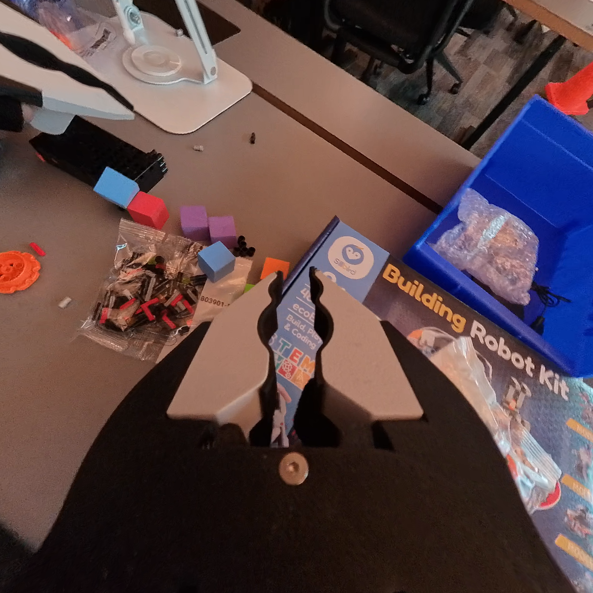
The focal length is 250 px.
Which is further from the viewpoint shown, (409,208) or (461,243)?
(409,208)

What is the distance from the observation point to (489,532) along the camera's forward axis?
4.2 centimetres

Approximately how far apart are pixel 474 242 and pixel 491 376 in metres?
0.150

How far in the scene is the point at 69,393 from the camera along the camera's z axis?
0.202m

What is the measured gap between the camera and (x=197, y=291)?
0.248 m

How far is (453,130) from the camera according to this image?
67.91 inches

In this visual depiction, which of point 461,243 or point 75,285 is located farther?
point 461,243

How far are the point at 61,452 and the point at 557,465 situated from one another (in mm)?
388

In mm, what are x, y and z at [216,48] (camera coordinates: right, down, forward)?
(-127, -394, 396)

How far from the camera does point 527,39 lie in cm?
259.1

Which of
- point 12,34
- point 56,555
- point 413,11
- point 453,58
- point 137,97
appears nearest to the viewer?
point 56,555

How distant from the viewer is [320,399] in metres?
0.075

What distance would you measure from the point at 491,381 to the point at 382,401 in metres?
0.213

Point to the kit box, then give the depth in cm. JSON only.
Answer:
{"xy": [433, 321], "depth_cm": 22.7}

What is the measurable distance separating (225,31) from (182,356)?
0.580m

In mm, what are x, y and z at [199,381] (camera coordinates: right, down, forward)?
(-28, 24, 71)

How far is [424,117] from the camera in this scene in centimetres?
171.4

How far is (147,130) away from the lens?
31.2 cm

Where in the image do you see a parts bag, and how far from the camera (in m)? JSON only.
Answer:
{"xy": [144, 295], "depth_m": 0.235}
